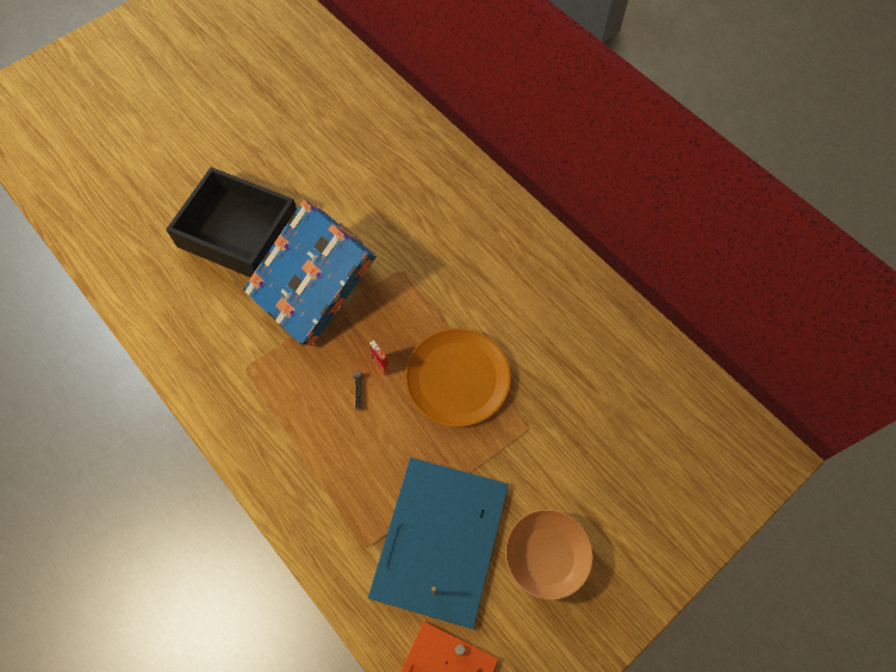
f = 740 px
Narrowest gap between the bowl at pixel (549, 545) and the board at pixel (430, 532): 0.9 in
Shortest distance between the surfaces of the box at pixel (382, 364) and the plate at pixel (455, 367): 1.0 in
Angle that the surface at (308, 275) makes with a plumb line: 59 degrees
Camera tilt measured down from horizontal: 65 degrees
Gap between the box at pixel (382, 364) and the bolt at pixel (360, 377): 1.0 in
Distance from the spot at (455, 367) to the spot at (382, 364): 4.7 in
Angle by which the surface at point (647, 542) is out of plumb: 90 degrees
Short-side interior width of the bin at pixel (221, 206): 5.0 in
